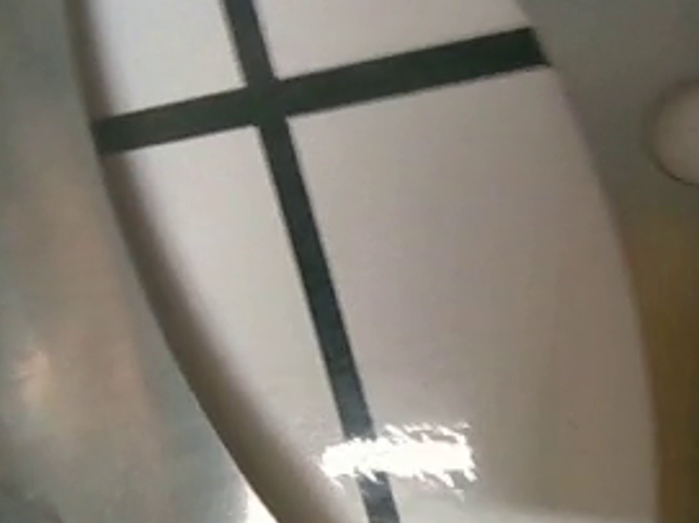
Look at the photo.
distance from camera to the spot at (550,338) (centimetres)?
About 9.8 cm

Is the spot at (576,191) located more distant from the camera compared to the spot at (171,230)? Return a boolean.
False

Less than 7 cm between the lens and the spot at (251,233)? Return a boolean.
False

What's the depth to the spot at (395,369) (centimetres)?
About 10.7 cm

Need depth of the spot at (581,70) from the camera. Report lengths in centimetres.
About 8.8 cm

